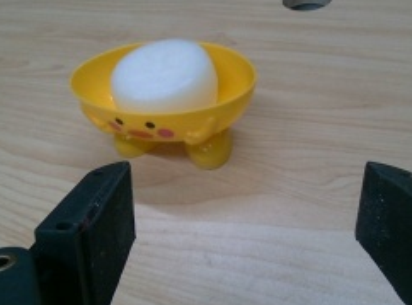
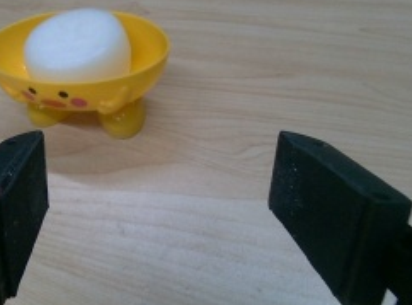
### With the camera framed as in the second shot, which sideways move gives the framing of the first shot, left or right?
Left.

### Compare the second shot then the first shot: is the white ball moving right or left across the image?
Right.

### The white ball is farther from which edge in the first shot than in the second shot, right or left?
Left.

